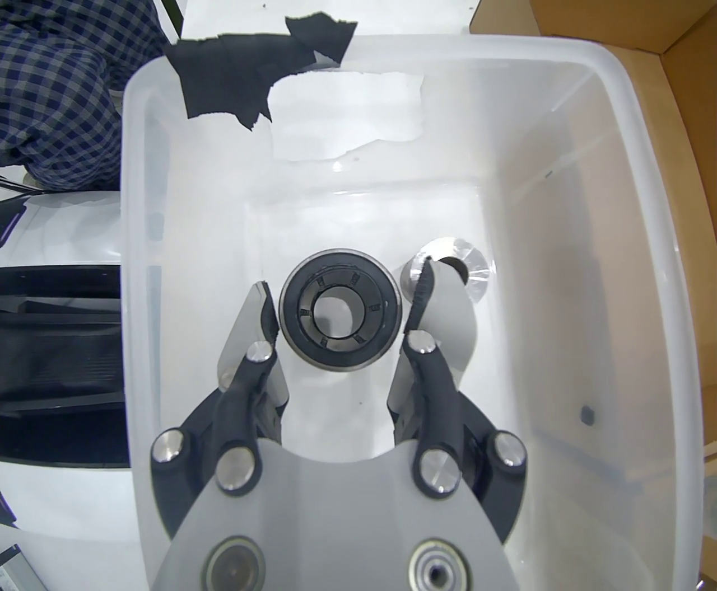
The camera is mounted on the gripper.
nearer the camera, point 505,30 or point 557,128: Point 557,128
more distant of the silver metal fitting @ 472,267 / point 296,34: The silver metal fitting @ 472,267
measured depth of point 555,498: 14.2 centimetres
